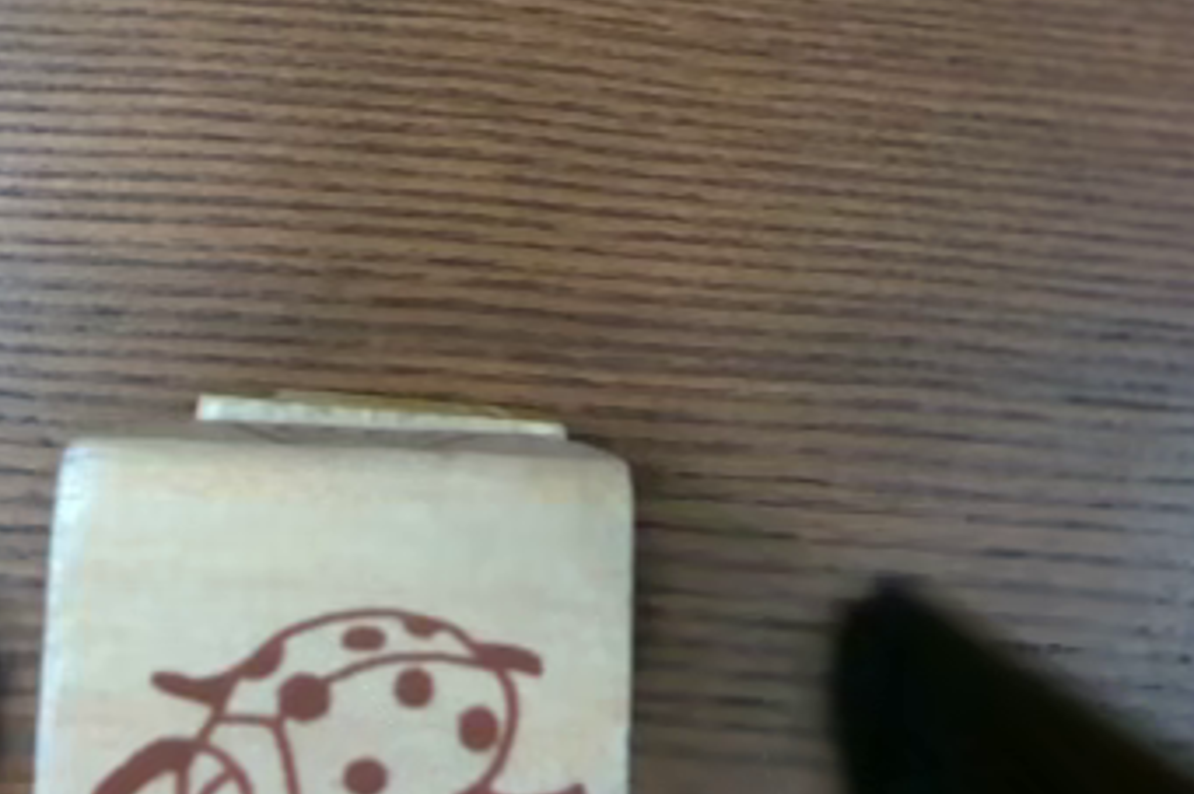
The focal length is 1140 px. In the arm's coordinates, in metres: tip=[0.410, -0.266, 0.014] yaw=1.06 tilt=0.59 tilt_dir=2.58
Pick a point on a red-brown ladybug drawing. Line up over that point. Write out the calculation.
Red-brown ladybug drawing: pixel (351, 743)
Where the gripper would land: (417, 641)
Gap right in the picture ≈ -0.005 m
Gap up in the picture ≈ 0.002 m
Picture right, in the arm's axes = (cos(yaw), sin(yaw)) = (cos(1.06), sin(1.06)) = (0.489, 0.872)
Picture up, in the arm's axes = (-sin(yaw), cos(yaw)) = (-0.872, 0.489)
Move = gap right × picture right + gap up × picture up = -0.005 × (0.489, 0.872) + 0.002 × (-0.872, 0.489) = (-0.004, -0.003) m
Target = tip + move = (0.410, -0.266) + (-0.004, -0.003) = (0.406, -0.269) m
Distance to move = √((-0.004)² + (-0.003)²) = 0.005 m
Lined up before the move (within 0.02 m)? 0.005 < 0.02, so yes
